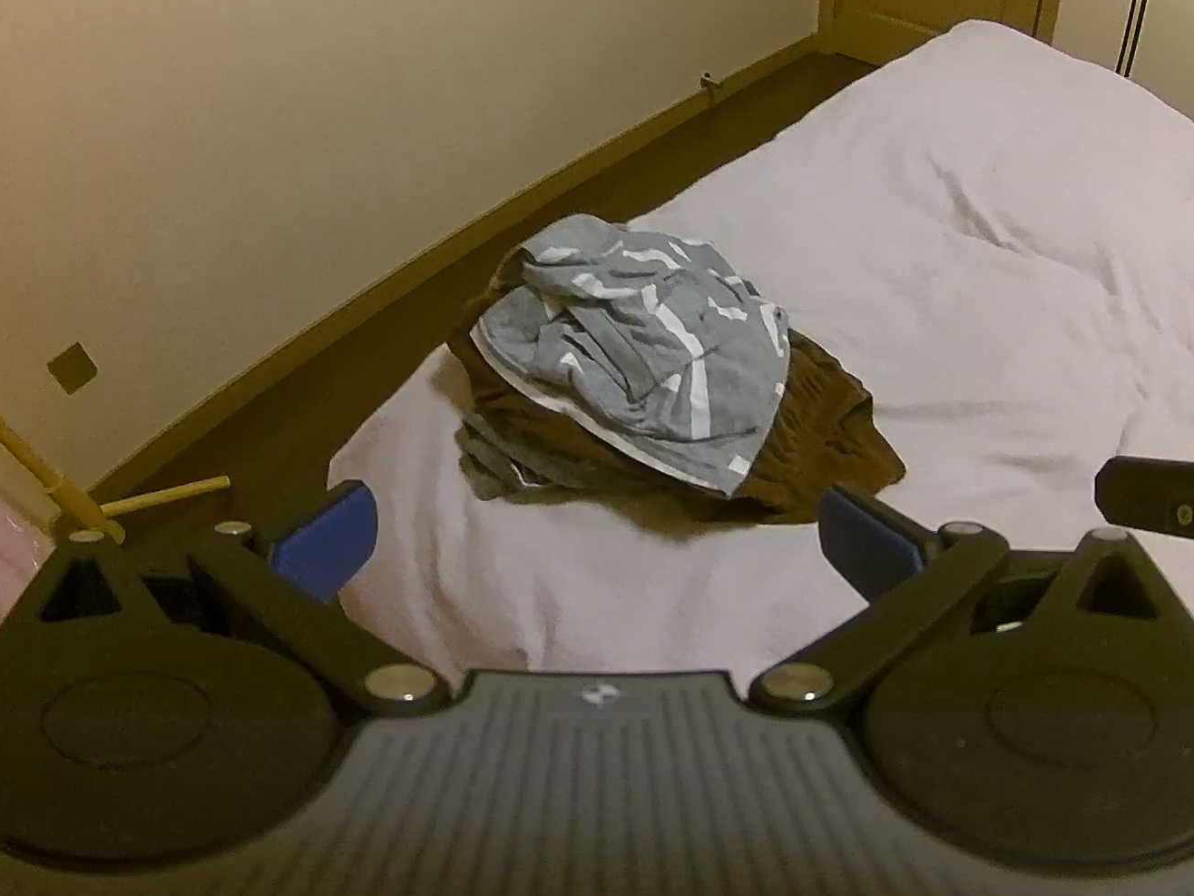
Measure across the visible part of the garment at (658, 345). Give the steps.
Real size ≈ 22.6 cm
Edges: (501, 267), (778, 405)
Size in pixels = sqrt((778 - 501)^2 + (405 - 267)^2) = 309 px
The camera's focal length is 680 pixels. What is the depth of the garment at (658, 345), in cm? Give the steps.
Depth = focal length * real size / size in pixels = 680 * 22.6 / 309 = 49.7 cm
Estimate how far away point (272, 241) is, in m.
1.13
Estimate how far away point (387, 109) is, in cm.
117.1
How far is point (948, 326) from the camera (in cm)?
59.8
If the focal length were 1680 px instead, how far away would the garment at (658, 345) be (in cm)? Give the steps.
Depth = focal length * real size / size in pixels = 1680 * 22.6 / 309 = 122.9 cm
